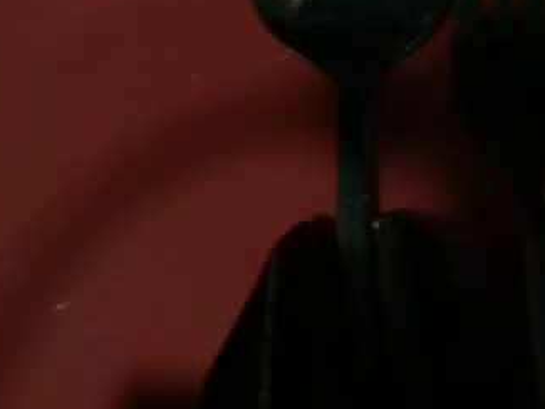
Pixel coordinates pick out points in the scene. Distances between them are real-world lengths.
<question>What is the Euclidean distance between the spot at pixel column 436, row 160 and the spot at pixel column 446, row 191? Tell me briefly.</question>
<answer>Approximately 6 mm.</answer>
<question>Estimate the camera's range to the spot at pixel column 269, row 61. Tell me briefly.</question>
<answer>The depth is 127 mm.</answer>
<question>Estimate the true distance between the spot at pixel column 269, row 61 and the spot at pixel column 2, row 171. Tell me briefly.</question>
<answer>My estimate is 53 mm.</answer>
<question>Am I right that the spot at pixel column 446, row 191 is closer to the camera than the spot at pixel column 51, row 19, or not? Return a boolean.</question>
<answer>true</answer>
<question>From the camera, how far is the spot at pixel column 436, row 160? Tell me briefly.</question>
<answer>Close to 111 mm.</answer>
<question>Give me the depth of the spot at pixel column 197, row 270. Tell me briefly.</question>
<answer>That's 119 mm.</answer>
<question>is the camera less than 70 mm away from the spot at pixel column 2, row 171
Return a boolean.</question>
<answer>false</answer>
